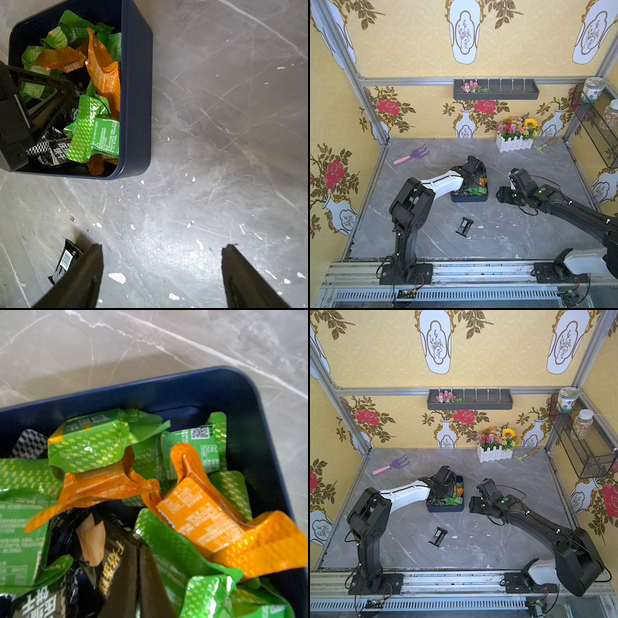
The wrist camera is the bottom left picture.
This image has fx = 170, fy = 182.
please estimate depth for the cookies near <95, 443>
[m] Roughly 0.096 m from the viewpoint.
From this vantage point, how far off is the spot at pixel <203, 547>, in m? 0.106 m.
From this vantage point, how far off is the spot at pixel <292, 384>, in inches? Estimated at 6.9 in.
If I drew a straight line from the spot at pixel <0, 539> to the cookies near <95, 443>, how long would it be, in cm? Straight line: 7.4 cm.
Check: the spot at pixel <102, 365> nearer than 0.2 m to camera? Yes.
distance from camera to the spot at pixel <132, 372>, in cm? Looks like 15.4 cm.
